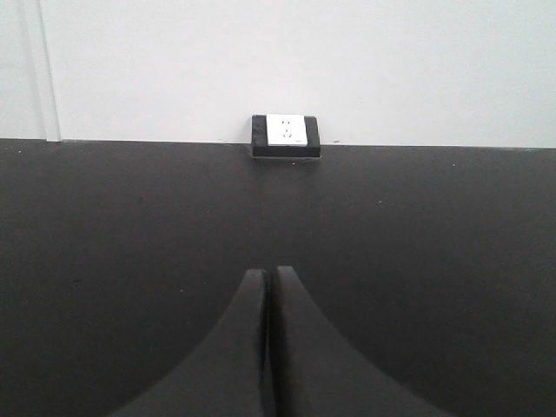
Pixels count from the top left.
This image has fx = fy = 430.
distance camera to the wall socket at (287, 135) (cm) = 92
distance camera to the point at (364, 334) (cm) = 44
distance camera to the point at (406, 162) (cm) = 92
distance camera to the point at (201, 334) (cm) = 43
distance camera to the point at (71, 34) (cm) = 87
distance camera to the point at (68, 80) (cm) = 90
